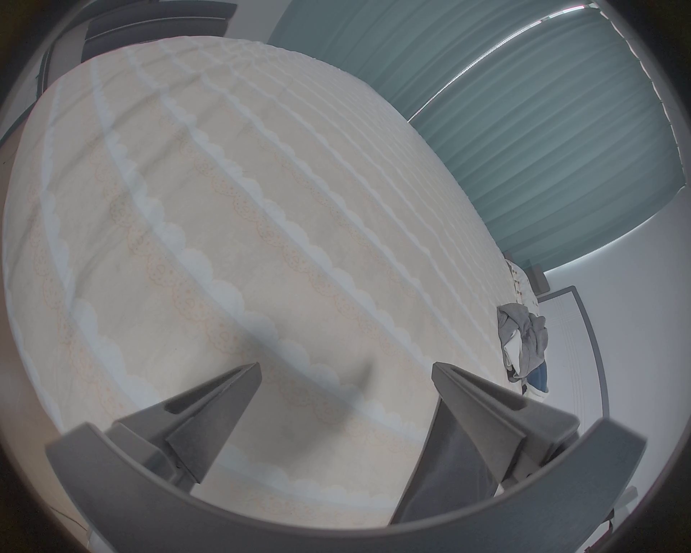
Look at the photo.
### At what distance from the camera does point 462,360 appear?
Approximately 24.4cm.

### Tell me how far into the scene point 270,377 sits, measured from the camera.
Approximately 10.4cm.

### What's the distance to point 360,259 from the camera position?
Approximately 18.8cm.

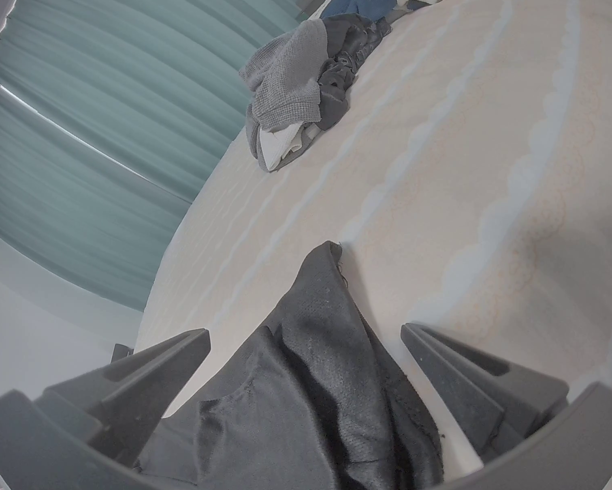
### At what distance from the camera does point 244,400 appear?
Approximately 13.4cm.

### Tell me how far into the scene point 214,258 sits, measured from the camera.
Approximately 35.4cm.

### What's the distance to point 165,190 from the camera position?
Approximately 138.5cm.

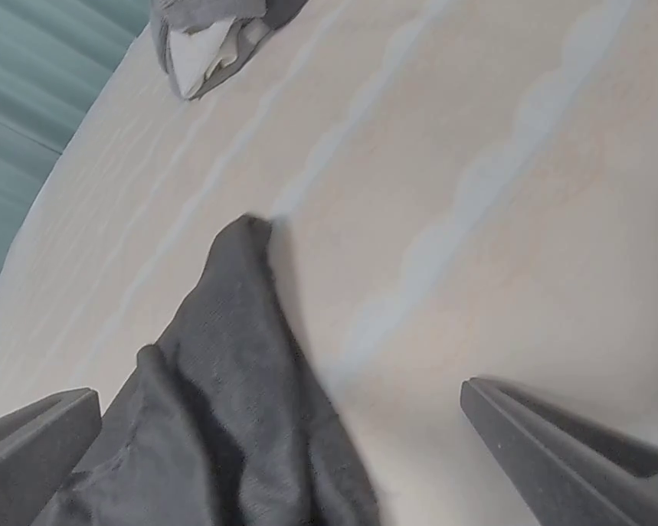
### At what distance from the camera does point 390,13 appear?
Approximately 17.3cm.

### Tell me how far into the scene point 158,319 sits, measured from the camera.
Approximately 21.8cm.

### What's the distance to point 452,439 from the camera position?
Approximately 9.8cm.

